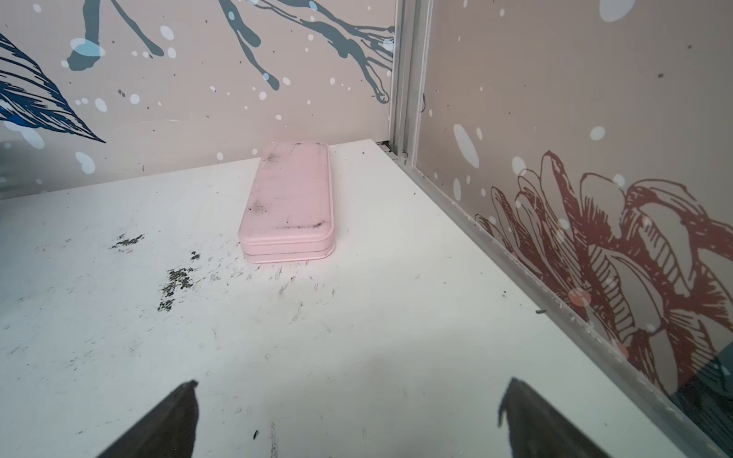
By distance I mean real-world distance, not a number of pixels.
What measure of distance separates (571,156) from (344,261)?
0.22 meters

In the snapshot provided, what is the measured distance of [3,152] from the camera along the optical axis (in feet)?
1.15

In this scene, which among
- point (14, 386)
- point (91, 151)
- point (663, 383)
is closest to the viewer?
point (14, 386)

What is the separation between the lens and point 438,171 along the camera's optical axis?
18.80 inches

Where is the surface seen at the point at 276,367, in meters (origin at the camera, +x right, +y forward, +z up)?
(-0.063, 0.215, -0.090)

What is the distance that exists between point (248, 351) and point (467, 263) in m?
0.20

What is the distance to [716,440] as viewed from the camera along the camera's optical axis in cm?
23.0

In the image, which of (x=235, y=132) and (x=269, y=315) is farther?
(x=235, y=132)

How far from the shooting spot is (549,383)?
0.21 metres

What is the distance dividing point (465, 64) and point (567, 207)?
19.3 centimetres

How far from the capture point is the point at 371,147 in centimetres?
48.4

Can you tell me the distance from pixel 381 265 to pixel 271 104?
294mm

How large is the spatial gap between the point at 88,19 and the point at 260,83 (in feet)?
0.63

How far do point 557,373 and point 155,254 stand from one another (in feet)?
1.16

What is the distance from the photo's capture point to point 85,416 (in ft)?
0.61

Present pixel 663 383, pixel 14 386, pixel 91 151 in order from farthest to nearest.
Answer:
1. pixel 91 151
2. pixel 663 383
3. pixel 14 386

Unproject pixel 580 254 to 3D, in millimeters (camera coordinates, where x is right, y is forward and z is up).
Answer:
(195, 292, -22)

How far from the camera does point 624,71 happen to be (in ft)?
0.73

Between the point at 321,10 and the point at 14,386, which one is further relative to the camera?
the point at 321,10

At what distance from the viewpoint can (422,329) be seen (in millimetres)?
242

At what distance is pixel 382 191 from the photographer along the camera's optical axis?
388 mm

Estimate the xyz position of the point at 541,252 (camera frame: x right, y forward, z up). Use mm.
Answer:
(182, 332, -23)
